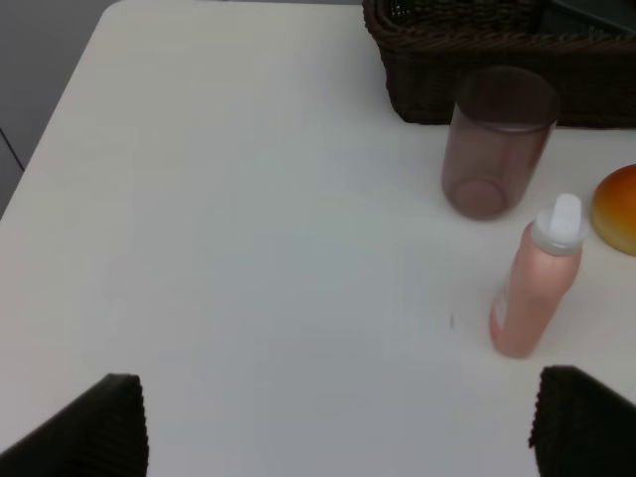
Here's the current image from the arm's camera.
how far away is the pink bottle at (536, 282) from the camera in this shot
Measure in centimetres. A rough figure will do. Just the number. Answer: 34
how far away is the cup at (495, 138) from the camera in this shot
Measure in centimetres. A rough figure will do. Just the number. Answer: 39
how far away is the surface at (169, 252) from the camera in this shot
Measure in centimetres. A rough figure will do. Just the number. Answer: 46
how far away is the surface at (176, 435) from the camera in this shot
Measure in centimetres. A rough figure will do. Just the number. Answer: 38
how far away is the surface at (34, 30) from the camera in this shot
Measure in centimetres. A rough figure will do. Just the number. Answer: 72
